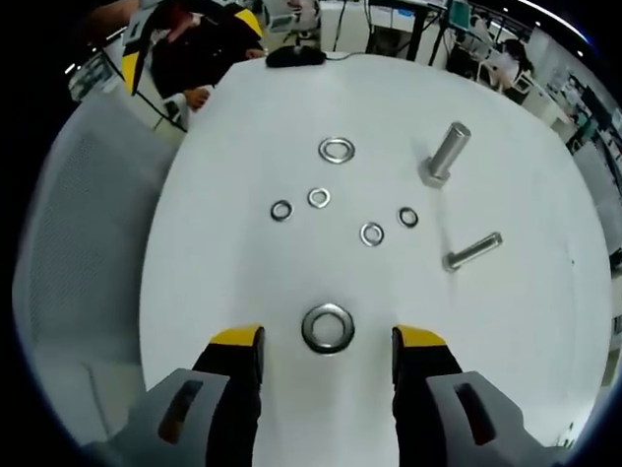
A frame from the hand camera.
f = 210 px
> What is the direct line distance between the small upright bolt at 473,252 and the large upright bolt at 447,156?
8.2 centimeters
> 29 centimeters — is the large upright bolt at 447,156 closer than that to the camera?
yes
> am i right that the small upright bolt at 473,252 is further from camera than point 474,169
no
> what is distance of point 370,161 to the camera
18.1 centimeters
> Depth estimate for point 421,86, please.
25.2 centimeters
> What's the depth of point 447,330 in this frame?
12.0 centimeters
